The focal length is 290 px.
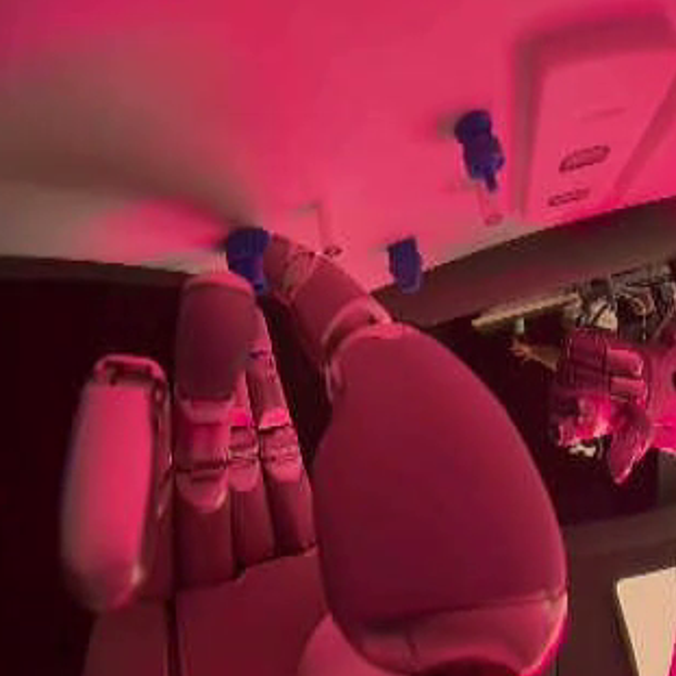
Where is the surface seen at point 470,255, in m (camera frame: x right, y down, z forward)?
(0.109, -0.056, 0.227)

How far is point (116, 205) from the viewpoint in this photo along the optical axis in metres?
0.080

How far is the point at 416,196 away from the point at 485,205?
3.2 cm

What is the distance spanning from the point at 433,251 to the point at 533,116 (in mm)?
129

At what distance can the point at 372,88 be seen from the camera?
0.071m

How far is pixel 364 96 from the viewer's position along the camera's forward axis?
7.4cm

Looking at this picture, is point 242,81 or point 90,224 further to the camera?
point 90,224

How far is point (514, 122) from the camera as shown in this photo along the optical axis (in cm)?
8.6

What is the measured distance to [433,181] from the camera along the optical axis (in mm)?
121

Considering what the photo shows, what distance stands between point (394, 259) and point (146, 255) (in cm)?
13.6

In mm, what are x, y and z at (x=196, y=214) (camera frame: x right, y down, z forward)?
(-54, -40, 103)

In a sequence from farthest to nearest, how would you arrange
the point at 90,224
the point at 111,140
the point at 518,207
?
the point at 518,207, the point at 90,224, the point at 111,140

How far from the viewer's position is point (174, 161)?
75 mm

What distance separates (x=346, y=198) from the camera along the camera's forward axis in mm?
123

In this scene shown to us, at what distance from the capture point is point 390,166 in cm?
10.6

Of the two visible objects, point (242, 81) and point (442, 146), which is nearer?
point (242, 81)

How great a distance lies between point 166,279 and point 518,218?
0.689ft

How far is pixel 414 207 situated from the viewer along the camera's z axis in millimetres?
141

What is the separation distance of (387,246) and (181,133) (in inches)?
5.34

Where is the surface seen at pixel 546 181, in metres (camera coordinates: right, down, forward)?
(0.096, -0.060, 0.111)

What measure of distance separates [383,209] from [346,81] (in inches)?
2.86

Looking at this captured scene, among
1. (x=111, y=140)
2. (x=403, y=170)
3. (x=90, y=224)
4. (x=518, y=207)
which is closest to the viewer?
(x=111, y=140)
